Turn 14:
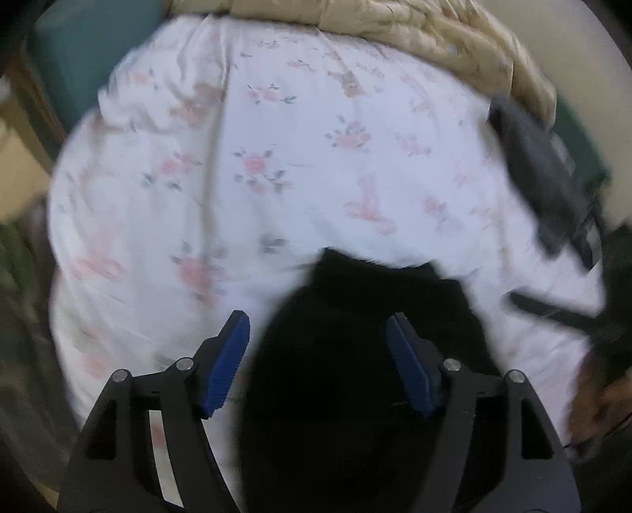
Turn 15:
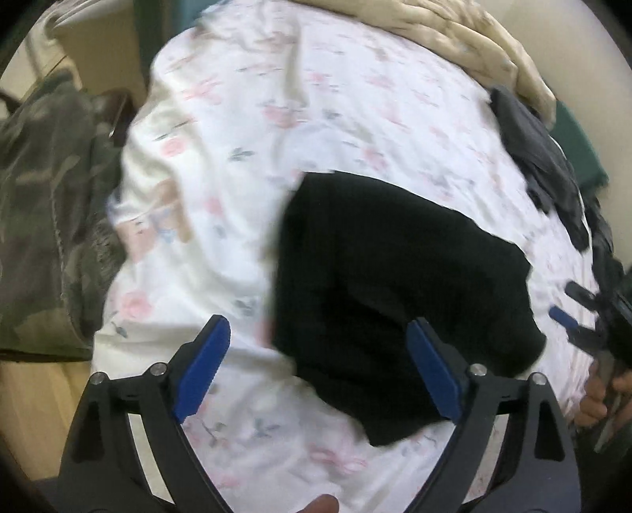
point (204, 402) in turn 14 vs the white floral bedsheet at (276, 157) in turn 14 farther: The white floral bedsheet at (276, 157) in turn 14
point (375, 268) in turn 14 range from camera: 19.3 cm
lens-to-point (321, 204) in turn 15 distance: 15.9 cm
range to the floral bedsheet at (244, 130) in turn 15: 18.4 cm
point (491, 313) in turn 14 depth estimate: 21.5 cm
